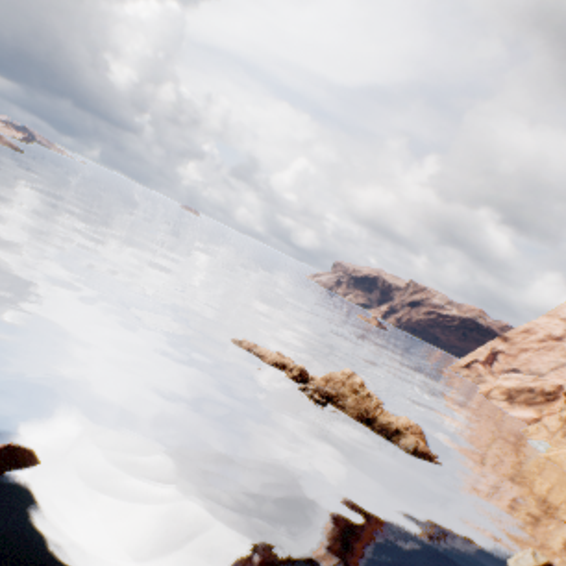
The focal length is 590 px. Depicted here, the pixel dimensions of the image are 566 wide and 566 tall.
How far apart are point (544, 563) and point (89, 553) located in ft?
73.3

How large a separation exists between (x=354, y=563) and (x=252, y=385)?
1755cm

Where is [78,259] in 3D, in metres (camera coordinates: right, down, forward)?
(-17.51, -1.82, 49.19)

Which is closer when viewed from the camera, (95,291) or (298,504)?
(298,504)

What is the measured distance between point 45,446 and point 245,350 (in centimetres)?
2915

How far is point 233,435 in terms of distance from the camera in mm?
26188

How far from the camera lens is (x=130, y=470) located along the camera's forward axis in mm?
18231

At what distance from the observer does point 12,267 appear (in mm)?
36189

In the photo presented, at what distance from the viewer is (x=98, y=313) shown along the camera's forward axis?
116 feet

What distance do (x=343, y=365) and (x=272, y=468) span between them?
127 ft

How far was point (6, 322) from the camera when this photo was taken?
25.9 metres

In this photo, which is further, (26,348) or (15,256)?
(15,256)

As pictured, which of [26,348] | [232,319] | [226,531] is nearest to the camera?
[226,531]

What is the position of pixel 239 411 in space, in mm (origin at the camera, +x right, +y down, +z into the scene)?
(-2344, 6787, 30134)

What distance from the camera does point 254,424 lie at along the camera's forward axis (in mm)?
29241

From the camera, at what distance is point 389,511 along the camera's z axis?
26.5 metres

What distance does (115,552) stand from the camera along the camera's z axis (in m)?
13.8

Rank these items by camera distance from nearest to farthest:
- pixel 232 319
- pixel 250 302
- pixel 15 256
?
pixel 15 256
pixel 232 319
pixel 250 302

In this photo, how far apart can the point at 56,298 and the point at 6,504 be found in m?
22.2

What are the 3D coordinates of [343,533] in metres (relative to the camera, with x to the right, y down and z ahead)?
(2.21, 9.50, 21.67)

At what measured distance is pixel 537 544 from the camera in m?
32.9

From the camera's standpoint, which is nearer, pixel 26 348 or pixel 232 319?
pixel 26 348

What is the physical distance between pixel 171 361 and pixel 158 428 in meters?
10.4
